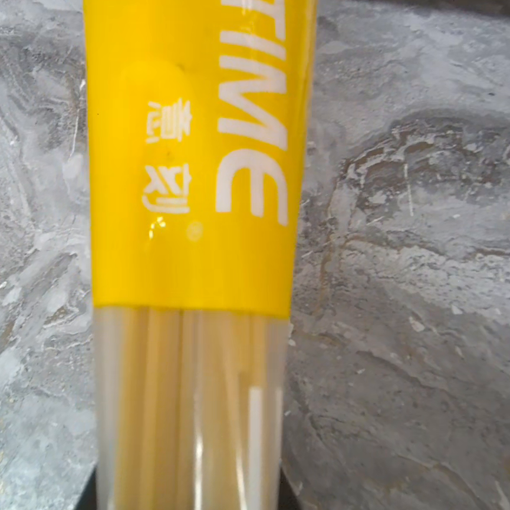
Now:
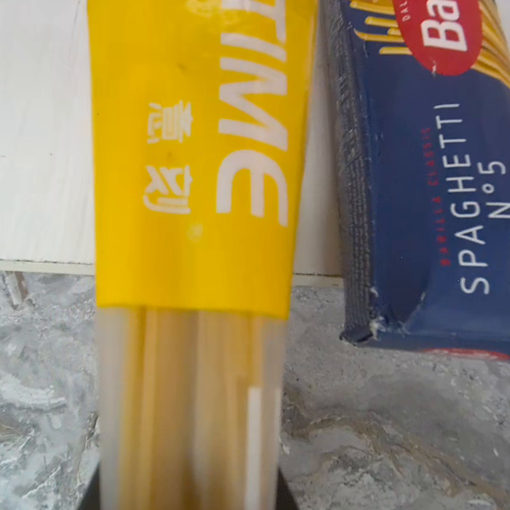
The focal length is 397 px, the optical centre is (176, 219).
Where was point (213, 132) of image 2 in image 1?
moved
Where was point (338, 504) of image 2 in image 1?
out of view
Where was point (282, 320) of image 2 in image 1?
moved
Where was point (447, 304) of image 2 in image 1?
out of view
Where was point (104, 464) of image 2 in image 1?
on the gripper
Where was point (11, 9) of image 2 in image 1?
out of view
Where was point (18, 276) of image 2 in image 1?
hidden
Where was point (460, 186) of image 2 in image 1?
out of view
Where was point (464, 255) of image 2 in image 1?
out of view
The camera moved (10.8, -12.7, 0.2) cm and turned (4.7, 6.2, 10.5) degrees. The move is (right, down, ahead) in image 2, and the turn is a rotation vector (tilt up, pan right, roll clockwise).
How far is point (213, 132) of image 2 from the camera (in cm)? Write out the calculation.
Same point in image 1: it moved, so can't triangulate
Depth ~ 7.6 cm
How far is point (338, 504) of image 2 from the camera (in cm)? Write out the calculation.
Same point in image 1: out of view, so can't triangulate
Depth ~ 19.6 cm
